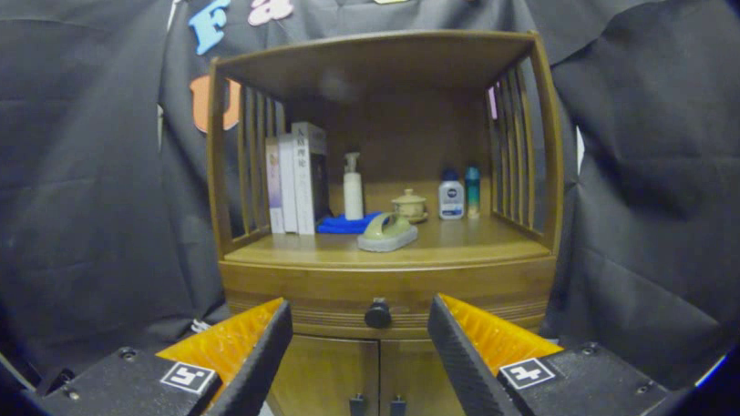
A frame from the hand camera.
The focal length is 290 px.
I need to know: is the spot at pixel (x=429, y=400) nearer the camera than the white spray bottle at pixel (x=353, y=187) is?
Yes.
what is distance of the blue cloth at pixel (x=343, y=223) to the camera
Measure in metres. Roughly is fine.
0.64 m.
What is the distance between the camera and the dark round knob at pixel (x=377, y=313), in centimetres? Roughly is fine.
40 cm.
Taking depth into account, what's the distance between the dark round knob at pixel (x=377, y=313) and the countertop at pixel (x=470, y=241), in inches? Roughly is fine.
9 in.
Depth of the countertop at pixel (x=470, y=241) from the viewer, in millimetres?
514 mm.
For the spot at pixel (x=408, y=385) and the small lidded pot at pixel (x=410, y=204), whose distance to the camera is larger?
The small lidded pot at pixel (x=410, y=204).
